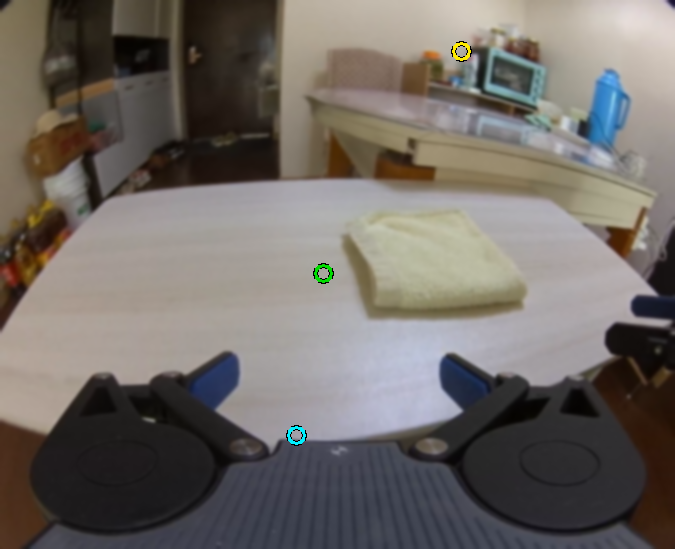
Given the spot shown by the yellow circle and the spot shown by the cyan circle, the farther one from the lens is the spot shown by the yellow circle.
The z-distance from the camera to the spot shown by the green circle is 10.9 in.
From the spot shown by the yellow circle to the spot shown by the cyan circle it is 86.0 in.
